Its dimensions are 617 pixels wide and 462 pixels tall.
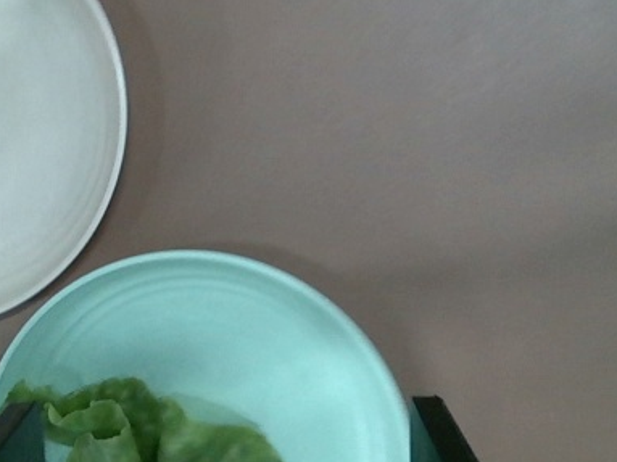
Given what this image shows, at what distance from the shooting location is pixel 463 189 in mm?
293

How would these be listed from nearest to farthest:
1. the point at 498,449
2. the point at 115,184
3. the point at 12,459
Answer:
1. the point at 12,459
2. the point at 115,184
3. the point at 498,449

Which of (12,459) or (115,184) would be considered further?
(115,184)

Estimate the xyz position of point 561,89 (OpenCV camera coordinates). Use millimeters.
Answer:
(115, -65, 288)

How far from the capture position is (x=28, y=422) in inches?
5.51

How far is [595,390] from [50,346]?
25.1 cm

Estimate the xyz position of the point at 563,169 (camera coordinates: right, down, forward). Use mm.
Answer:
(116, -28, 291)

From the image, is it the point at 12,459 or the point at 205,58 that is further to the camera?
the point at 205,58

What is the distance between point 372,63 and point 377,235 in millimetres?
80

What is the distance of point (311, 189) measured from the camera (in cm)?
29.3

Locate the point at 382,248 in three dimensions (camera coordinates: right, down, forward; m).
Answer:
(0.034, 0.008, 0.296)

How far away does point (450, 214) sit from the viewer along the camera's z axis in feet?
0.965

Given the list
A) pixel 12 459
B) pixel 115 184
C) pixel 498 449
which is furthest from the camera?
pixel 498 449

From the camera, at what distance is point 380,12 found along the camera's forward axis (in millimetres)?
286

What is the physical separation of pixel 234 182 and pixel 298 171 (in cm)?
3.1

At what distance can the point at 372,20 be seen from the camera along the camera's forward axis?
0.286 m

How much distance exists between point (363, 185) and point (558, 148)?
3.56 inches

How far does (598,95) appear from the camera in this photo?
0.287 meters

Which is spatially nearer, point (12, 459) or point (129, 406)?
point (12, 459)

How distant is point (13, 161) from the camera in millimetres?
291

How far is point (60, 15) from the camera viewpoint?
27.9 cm

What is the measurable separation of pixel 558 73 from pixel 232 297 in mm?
181

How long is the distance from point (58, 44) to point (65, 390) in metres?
0.163
